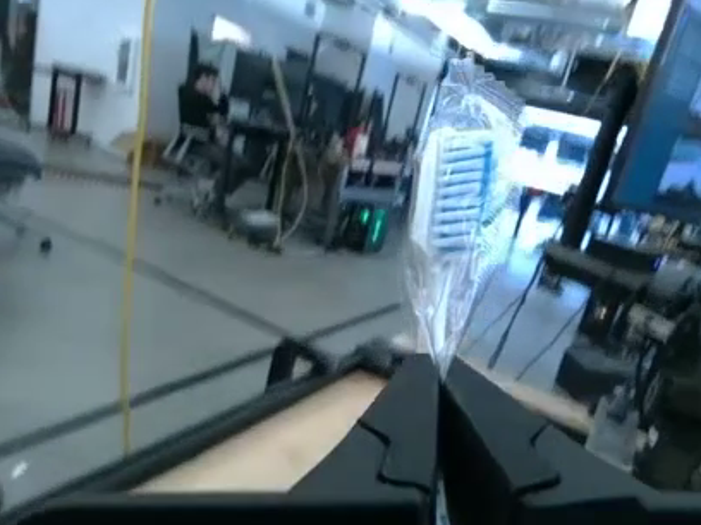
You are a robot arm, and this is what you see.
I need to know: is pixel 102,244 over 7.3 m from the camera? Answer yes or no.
no
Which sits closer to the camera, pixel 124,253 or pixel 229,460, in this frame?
pixel 229,460
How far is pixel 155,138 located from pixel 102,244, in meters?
2.31 m
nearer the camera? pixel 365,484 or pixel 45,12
pixel 365,484
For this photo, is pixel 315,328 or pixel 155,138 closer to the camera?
pixel 315,328
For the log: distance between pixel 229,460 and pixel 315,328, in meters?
2.57 m
